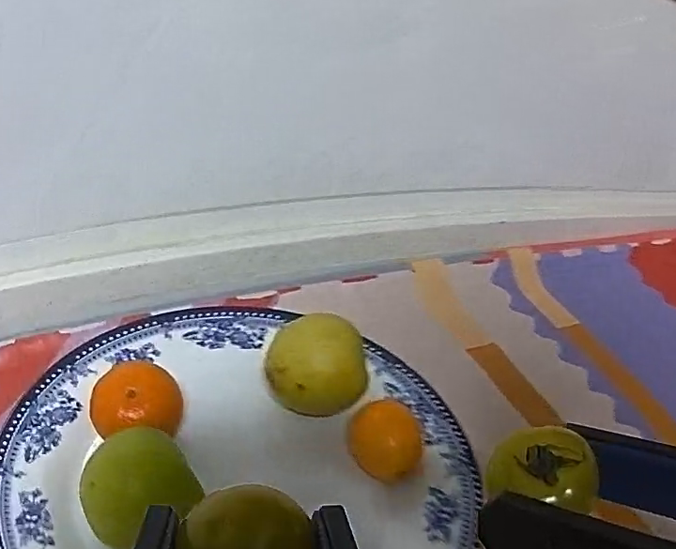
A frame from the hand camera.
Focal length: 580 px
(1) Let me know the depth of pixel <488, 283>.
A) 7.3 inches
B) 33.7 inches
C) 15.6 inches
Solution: C) 15.6 inches
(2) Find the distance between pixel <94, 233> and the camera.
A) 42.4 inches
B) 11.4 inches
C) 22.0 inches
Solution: B) 11.4 inches
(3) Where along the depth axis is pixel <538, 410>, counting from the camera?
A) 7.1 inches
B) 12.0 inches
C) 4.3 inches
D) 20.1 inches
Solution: B) 12.0 inches
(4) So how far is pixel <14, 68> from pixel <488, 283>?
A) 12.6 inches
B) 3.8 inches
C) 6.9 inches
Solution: A) 12.6 inches
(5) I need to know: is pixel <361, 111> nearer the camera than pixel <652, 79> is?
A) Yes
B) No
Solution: A) Yes
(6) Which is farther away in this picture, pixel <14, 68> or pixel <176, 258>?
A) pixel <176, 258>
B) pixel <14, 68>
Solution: A) pixel <176, 258>
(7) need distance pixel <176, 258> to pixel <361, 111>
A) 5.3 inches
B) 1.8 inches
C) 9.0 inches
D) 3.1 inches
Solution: A) 5.3 inches
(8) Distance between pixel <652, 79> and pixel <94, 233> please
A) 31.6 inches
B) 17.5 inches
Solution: B) 17.5 inches
